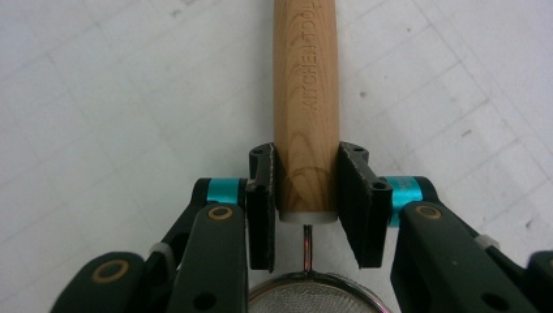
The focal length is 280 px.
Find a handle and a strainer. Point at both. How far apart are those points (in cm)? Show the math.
Handle: pixel (304, 43), depth ≈ 8.8 cm
Strainer: pixel (305, 291), depth ≈ 8.9 cm
Offset across the image ≈ 7.8 cm
Depth offset = 8.9 − 8.8 = 0.1 cm
Straight-line distance = √(offset across the image² + depth offset²) = √(7.8² + 0.1²) = 7.8 cm
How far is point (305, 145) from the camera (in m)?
0.08
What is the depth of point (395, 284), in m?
0.07
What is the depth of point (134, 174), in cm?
11.3
